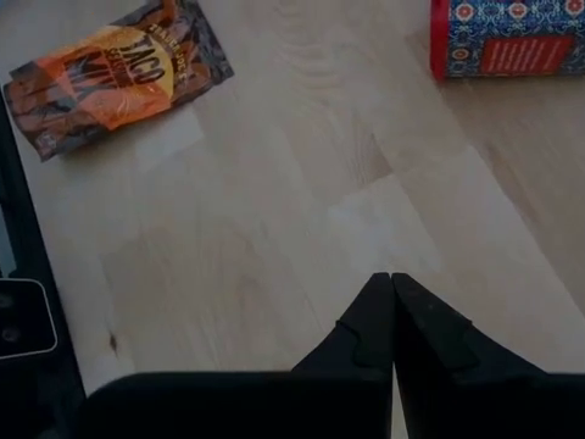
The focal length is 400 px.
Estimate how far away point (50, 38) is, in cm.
27.3
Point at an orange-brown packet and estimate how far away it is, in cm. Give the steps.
Location: (113, 71)
Edge pixels: (18, 127), (210, 29)
Size in pixels = sqrt((210 - 18)^2 + (127 - 29)^2) = 216 px
True size: about 12.6 cm
Depth = focal length * true size / size in pixels = 400 * 12.6 / 216 = 23.3 cm
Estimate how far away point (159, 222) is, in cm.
22.9
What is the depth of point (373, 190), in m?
0.211
